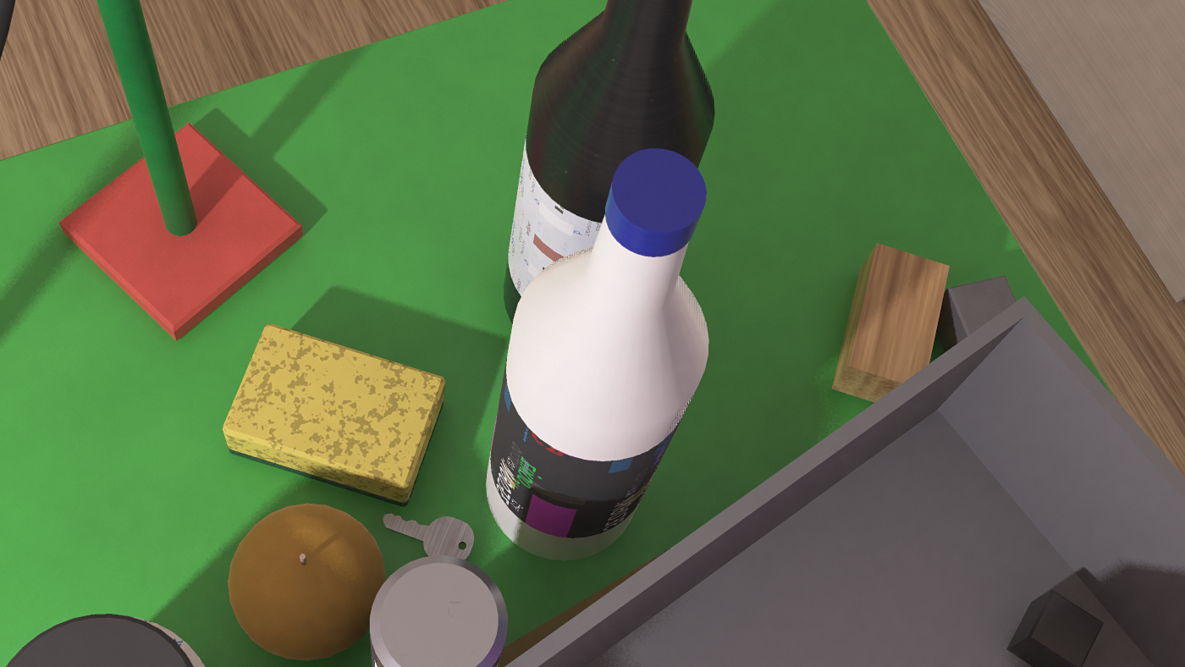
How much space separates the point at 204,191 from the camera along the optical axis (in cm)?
76.1

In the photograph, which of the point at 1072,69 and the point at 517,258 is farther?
the point at 1072,69

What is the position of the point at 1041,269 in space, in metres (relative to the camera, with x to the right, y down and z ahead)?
(0.523, -0.074, 1.725)

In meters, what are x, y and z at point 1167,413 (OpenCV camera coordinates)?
(0.648, 0.090, 1.668)

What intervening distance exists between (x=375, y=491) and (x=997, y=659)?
12.32 inches

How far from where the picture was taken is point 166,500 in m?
0.71

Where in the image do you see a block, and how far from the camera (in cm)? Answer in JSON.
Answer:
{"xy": [890, 322], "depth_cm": 75.7}

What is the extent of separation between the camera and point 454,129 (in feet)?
2.66

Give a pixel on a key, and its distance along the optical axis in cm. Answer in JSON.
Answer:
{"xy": [436, 535], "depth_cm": 71.5}

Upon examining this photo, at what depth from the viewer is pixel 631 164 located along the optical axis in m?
0.47

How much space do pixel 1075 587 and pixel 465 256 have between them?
0.35 metres

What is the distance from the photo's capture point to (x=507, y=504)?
0.69 metres

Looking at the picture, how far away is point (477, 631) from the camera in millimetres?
565

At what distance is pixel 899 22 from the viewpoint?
72.61 inches

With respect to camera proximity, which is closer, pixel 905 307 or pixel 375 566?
pixel 375 566

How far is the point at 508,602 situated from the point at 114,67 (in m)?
1.18

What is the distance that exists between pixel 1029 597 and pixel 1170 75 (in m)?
1.04

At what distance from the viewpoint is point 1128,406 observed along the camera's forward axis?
166.6cm

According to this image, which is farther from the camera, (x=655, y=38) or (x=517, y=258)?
(x=517, y=258)
